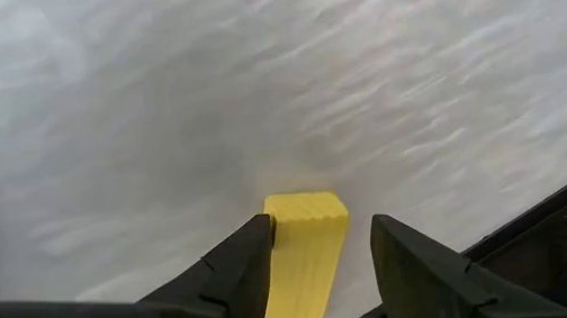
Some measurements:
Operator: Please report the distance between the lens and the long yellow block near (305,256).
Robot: 4.7 in
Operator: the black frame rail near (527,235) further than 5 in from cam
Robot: Yes
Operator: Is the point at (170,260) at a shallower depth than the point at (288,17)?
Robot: No
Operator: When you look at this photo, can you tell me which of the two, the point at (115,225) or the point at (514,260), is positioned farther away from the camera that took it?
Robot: The point at (514,260)
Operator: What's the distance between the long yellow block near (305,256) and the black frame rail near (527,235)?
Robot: 4.9 in
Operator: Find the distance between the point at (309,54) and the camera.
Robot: 4.1 in
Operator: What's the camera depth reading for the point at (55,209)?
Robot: 4.1 in
